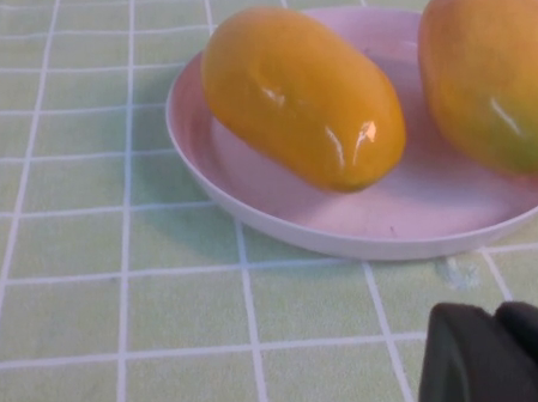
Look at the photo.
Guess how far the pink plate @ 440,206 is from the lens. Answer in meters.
The camera is 0.314 m from the pink plate @ 440,206.
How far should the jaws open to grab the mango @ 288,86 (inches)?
2.4 in or so.
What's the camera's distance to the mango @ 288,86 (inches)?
Approximately 11.9 in.
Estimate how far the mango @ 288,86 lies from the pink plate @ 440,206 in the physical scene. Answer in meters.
Just about 0.084 m.
